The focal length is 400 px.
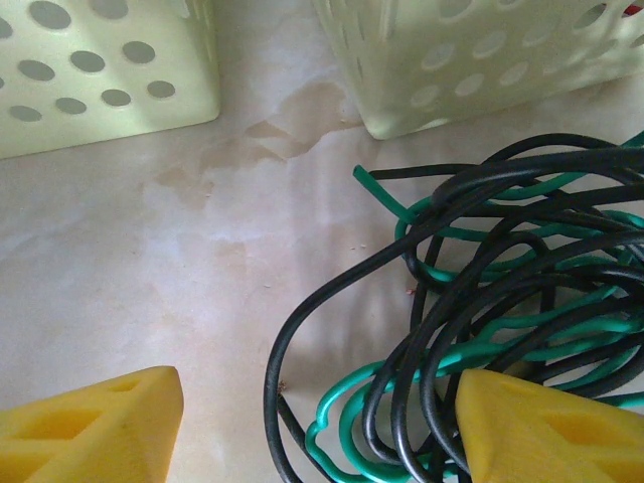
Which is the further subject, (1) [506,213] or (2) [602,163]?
(1) [506,213]

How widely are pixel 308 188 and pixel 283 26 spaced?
78 millimetres

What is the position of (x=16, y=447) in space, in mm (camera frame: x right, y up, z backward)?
(-45, -31, -59)

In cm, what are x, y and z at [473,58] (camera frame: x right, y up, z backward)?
(4.4, 5.2, -10.9)

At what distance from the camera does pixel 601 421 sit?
0.225 ft

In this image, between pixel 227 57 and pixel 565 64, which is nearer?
pixel 565 64

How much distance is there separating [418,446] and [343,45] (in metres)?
0.128

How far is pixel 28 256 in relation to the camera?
0.434 feet

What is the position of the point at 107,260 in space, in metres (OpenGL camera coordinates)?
(-0.069, -0.005, -0.131)

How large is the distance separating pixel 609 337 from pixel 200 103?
5.50 inches

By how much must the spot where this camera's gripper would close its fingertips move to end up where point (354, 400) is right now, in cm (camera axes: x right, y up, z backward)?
(0.9, -0.4, -0.3)

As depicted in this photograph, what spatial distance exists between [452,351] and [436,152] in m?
0.075

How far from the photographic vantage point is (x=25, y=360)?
120mm

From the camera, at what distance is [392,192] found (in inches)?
5.29

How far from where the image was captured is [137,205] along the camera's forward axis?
13.7 cm

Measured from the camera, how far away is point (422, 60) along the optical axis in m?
0.104

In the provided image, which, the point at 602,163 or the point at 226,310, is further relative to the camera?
the point at 226,310

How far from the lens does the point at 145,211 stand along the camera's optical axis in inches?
5.37

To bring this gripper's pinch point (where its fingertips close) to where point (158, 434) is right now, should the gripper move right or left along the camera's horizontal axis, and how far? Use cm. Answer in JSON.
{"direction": "left", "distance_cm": 3.4}

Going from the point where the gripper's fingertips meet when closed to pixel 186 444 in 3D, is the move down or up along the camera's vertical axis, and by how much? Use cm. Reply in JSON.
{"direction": "down", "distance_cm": 2.1}

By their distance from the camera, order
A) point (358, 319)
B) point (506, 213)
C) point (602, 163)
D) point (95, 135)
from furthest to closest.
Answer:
point (95, 135), point (358, 319), point (506, 213), point (602, 163)

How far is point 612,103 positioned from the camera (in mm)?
143

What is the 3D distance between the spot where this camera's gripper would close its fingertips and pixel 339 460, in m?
0.028

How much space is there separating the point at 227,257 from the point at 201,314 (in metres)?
0.020

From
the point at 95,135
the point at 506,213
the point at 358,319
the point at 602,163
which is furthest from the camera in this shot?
the point at 95,135

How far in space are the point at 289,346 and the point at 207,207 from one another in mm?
55

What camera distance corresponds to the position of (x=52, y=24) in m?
0.098
